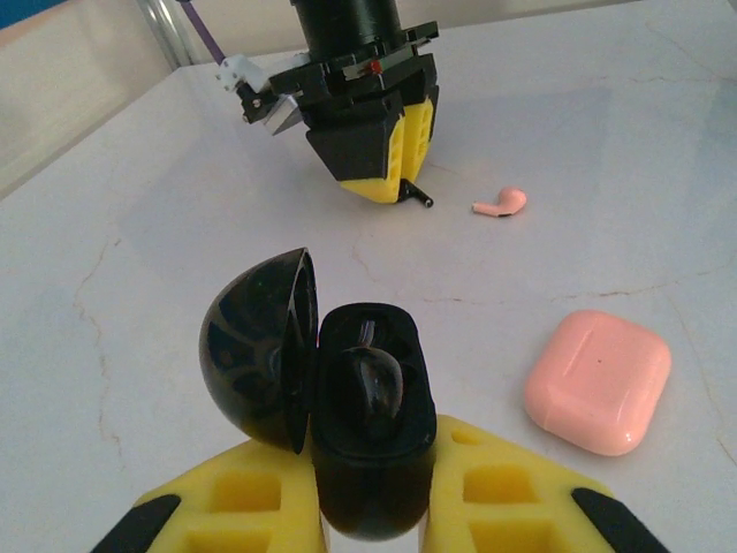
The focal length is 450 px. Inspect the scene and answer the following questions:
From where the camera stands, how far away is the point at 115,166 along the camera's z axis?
47.9 centimetres

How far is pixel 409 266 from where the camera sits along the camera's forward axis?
10.55 inches

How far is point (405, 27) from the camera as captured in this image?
61.5 cm

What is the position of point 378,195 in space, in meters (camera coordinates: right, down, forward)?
(0.006, -0.052, 0.292)

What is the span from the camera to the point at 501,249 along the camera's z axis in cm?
26.1

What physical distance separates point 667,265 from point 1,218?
568mm

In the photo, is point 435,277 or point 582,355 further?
point 435,277

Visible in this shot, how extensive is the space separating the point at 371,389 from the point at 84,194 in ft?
1.585

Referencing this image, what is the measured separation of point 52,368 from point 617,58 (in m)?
0.499

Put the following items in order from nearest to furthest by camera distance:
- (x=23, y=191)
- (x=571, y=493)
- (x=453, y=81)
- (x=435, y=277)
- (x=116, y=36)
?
(x=571, y=493) < (x=435, y=277) < (x=453, y=81) < (x=23, y=191) < (x=116, y=36)

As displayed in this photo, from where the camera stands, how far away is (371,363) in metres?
0.070

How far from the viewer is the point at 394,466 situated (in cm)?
6.3

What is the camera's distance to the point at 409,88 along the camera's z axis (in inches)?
11.36

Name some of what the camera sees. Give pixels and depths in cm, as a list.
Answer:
- small pink earbud (502, 204): 27.9 cm
- black charging case (371, 484): 6.4 cm

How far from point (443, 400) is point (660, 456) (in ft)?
0.274

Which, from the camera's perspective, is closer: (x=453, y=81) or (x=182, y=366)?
(x=182, y=366)

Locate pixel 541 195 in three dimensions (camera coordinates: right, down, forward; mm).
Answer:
(110, -51, 287)

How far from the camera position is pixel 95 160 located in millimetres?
505
